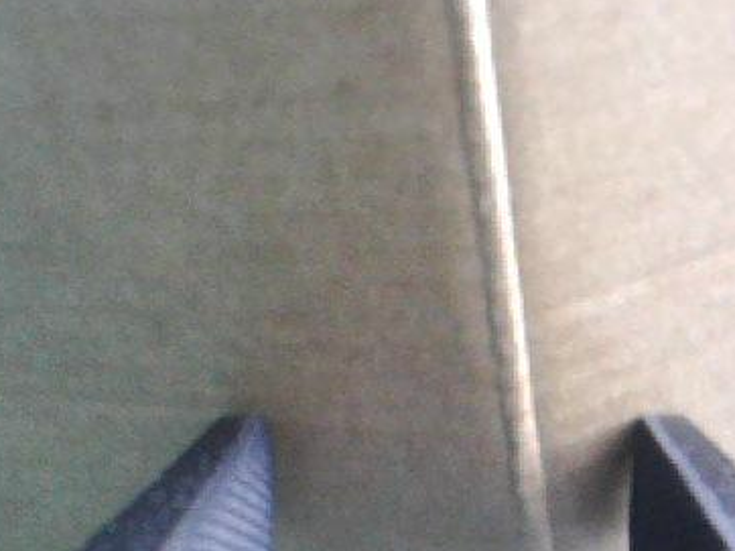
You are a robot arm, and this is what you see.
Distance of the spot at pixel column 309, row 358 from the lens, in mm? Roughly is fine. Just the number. 113
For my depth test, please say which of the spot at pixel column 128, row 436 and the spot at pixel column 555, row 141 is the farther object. spot at pixel column 128, row 436
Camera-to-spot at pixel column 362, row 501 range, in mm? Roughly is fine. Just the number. 121
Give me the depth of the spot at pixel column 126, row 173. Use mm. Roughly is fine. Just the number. 109
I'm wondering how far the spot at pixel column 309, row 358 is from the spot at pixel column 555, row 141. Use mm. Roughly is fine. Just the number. 37
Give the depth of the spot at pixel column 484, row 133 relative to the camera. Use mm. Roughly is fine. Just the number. 92
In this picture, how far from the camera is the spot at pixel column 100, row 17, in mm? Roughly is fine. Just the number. 100
